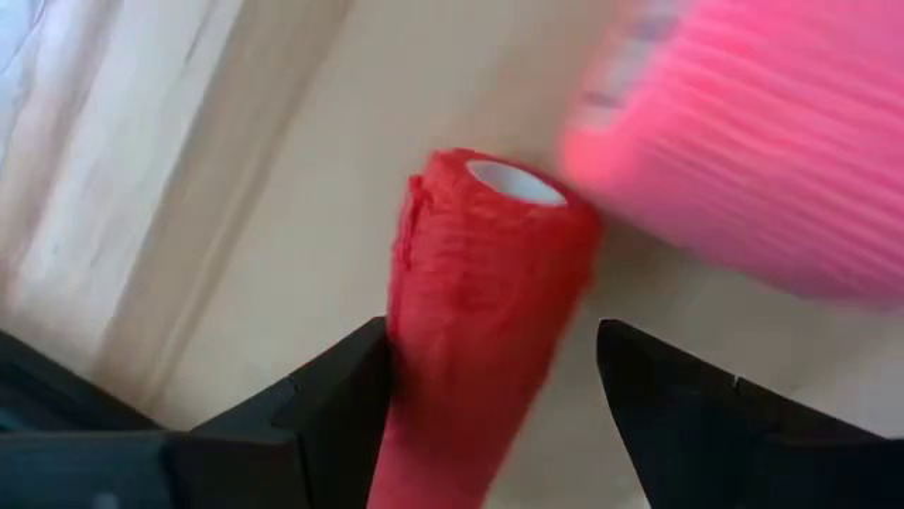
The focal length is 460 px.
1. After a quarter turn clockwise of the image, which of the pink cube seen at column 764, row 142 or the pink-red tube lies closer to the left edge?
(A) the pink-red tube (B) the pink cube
A
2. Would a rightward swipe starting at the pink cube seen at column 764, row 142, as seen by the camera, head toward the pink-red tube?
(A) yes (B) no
B
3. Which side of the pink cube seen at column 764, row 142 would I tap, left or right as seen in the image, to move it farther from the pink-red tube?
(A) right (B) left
B
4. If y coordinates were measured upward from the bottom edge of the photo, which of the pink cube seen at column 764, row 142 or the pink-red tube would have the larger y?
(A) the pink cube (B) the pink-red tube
A
